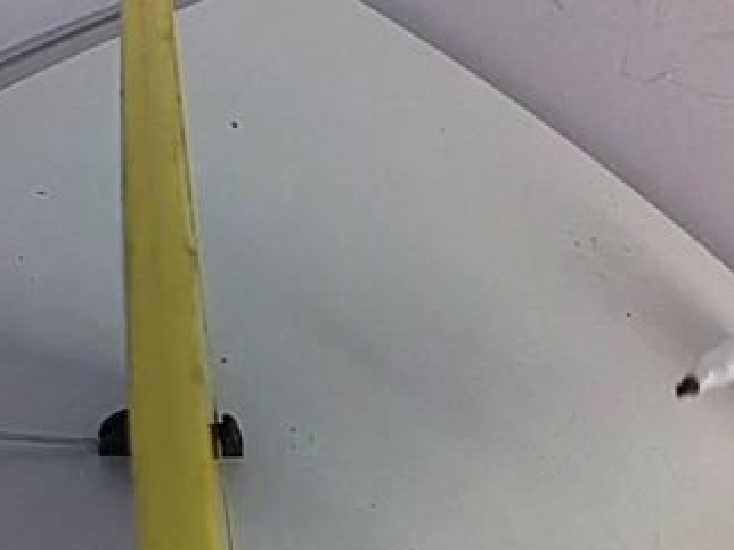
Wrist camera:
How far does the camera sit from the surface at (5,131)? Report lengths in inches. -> Estimated at 19.3 in.
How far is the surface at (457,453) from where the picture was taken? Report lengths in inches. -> Around 18.1 in.
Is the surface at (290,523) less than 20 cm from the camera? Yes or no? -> No
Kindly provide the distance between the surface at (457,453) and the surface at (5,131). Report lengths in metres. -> approx 0.369 m
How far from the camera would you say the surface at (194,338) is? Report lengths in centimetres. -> 6.2 cm.
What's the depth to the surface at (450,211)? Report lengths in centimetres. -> Approximately 61.3 cm.
